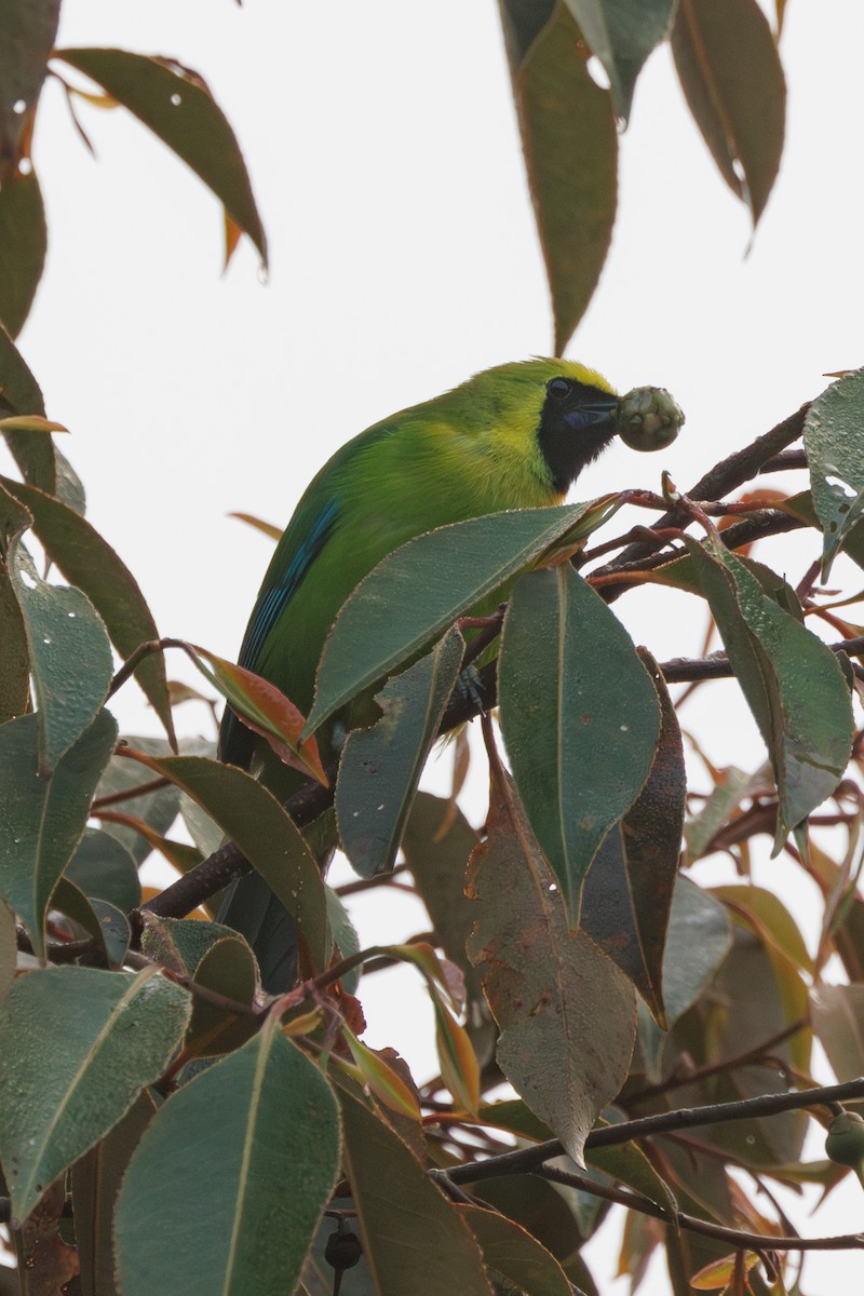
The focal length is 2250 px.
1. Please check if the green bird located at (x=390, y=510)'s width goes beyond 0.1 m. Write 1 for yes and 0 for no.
0
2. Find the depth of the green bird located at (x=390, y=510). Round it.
about 0.52 m
